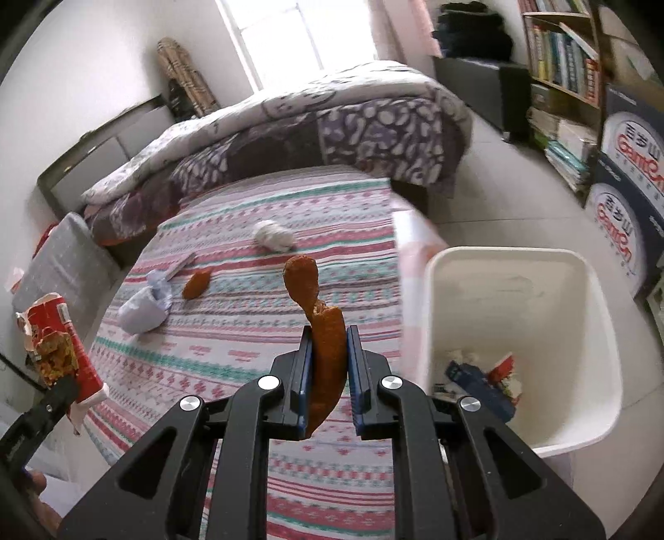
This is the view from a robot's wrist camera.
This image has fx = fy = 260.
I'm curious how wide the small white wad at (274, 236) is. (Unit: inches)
1.5 in
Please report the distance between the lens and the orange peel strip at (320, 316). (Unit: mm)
108 mm
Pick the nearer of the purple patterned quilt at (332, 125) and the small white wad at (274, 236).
The small white wad
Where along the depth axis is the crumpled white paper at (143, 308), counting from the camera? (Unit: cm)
29.4 cm
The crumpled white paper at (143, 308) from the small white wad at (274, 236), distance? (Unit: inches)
8.8 in
